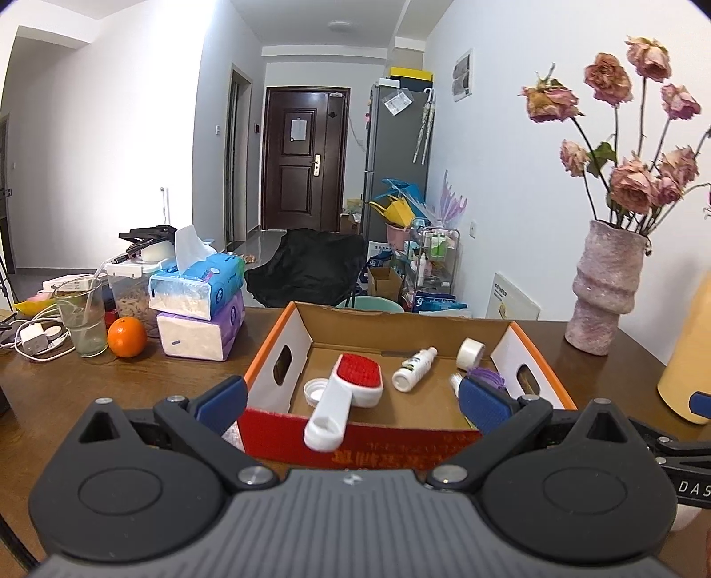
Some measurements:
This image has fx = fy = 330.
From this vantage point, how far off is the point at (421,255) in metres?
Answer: 2.06 meters
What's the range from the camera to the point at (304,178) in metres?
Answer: 4.47 meters
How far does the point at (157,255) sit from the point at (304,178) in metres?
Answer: 4.35 meters
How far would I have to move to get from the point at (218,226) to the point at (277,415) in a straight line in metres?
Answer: 3.27 meters
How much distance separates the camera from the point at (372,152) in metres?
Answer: 2.80 meters
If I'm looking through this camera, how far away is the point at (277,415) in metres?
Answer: 0.26 meters
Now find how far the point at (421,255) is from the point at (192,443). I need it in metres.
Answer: 2.07 meters
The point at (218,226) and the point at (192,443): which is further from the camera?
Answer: the point at (218,226)
